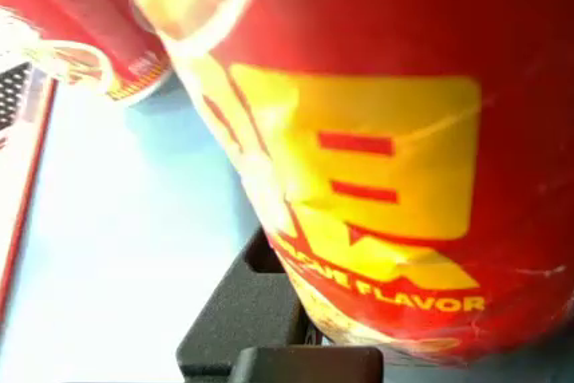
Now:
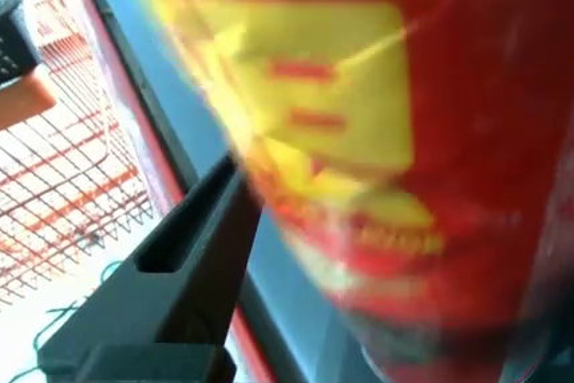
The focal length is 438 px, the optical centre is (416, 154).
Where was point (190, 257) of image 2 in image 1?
on the gripper
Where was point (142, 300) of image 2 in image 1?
on the gripper
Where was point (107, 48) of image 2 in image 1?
[31, 153]
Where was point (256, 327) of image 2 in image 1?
out of view
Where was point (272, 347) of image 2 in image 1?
out of view
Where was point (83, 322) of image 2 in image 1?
on the gripper
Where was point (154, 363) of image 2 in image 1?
on the gripper
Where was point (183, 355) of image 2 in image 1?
on the gripper
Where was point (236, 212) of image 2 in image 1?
on the gripper
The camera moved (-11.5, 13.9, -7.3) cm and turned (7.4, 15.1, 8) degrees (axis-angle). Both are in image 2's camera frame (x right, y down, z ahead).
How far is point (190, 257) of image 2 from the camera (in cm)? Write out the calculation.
Same point in image 1: it moves with the camera, so can't triangulate
Estimated depth ≈ 7.8 cm
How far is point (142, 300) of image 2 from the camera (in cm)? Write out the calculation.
Same point in image 1: it moves with the camera, so can't triangulate
Estimated depth ≈ 7.0 cm
